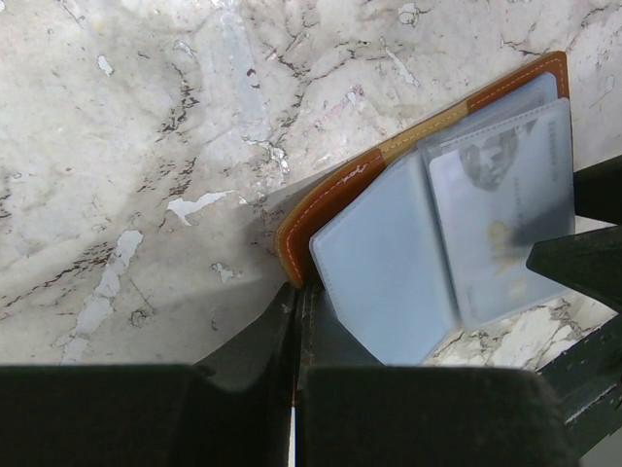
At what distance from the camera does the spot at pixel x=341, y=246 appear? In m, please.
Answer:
0.139 m
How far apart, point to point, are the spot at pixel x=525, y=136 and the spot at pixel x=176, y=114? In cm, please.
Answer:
12.4 cm
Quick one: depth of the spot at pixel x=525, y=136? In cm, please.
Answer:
15.6 cm
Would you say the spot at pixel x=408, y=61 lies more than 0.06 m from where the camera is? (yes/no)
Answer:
yes
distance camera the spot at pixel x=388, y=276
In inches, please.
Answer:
6.2 in
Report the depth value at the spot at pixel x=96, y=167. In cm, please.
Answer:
11.8 cm
